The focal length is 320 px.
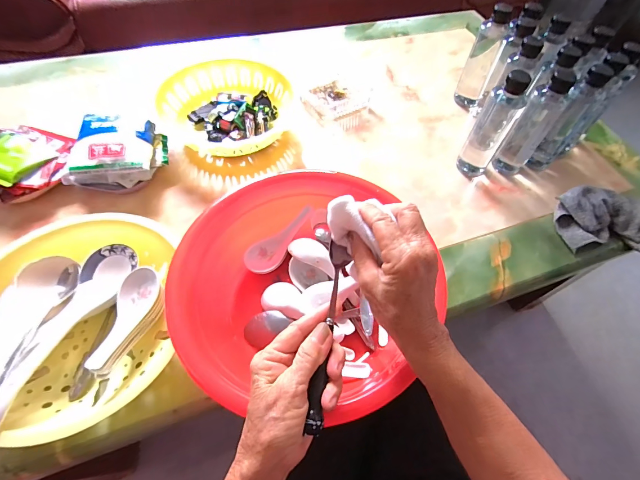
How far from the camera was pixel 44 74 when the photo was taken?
71.6cm

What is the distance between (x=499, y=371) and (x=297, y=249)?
712 mm

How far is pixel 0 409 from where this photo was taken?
313mm

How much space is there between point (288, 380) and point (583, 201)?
54.8cm

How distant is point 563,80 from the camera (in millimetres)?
434

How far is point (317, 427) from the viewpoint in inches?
9.56

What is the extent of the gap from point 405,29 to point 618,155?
0.58 metres

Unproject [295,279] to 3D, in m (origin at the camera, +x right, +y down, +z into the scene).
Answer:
(-0.031, 0.054, 0.438)

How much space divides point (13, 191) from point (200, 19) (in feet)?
3.19

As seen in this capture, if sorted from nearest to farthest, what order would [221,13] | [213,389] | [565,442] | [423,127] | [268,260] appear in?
1. [213,389]
2. [268,260]
3. [423,127]
4. [565,442]
5. [221,13]

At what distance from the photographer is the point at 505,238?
0.49m

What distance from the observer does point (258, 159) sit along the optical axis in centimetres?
59.4

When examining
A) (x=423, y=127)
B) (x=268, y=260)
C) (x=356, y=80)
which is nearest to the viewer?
(x=268, y=260)

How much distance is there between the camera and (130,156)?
50.8 cm

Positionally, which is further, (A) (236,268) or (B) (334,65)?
(B) (334,65)

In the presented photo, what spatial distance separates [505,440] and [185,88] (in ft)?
2.32

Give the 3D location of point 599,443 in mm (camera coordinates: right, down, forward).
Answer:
(736, 535, 776)

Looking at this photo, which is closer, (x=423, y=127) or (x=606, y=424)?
(x=423, y=127)

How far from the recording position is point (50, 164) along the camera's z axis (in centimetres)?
52.8

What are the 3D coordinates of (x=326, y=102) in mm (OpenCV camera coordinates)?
(17, -280, 665)

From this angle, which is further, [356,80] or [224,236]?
[356,80]

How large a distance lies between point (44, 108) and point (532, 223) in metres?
0.93

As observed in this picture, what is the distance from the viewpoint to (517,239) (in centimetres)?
49.4
